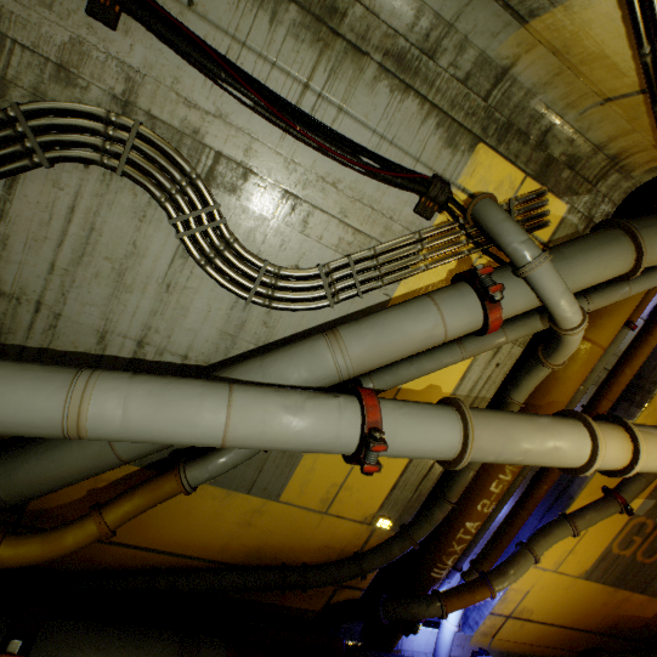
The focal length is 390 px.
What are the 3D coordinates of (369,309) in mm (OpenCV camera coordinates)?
(432, -203, 4084)

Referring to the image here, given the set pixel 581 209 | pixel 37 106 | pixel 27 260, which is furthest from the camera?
pixel 581 209

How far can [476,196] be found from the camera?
12.0 feet

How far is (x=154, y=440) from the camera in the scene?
2.75 metres

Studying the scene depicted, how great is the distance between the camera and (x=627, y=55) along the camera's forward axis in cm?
287

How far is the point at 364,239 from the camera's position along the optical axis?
3827 mm

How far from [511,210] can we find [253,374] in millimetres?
3040

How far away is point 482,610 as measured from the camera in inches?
254

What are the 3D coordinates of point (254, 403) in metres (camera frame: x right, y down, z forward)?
(-0.55, 0.56, 2.91)

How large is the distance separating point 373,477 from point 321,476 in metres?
0.68

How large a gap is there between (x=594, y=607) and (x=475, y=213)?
7671 mm

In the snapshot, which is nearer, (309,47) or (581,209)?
(309,47)

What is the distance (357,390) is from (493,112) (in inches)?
115

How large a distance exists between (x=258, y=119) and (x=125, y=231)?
148cm

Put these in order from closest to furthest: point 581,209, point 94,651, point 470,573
point 94,651 < point 581,209 < point 470,573

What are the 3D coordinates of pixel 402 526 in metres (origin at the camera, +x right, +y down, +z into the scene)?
(0.97, 2.59, 5.12)

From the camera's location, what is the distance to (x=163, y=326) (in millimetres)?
3675

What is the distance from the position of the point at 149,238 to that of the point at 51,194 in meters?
0.79

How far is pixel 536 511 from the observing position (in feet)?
20.6

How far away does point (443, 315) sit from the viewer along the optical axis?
348cm

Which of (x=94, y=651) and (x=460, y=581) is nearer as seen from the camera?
(x=94, y=651)

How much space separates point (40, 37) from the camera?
2.79 metres

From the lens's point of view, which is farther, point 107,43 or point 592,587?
point 592,587
